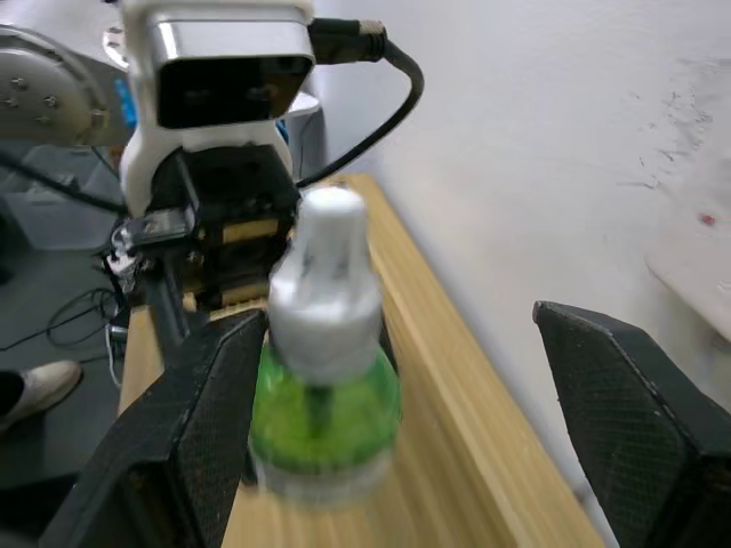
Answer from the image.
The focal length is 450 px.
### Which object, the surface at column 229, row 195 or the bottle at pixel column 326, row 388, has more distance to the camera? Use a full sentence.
Comparing how far the surface at column 229, row 195 and the bottle at pixel column 326, row 388 are from the camera, the farther is the surface at column 229, row 195.

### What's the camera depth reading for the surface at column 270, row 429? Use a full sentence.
From the viewpoint of this photo, the surface at column 270, row 429 is 11.1 cm away.

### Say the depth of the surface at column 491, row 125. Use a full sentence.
Seen from the camera, the surface at column 491, row 125 lies at a depth of 34.7 cm.

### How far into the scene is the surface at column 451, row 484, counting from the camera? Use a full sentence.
In this image, the depth of the surface at column 451, row 484 is roughly 27.5 cm.

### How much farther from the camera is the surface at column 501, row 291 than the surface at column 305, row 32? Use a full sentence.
Seen from the camera, the surface at column 501, row 291 lies further off than the surface at column 305, row 32 by about 24.8 cm.

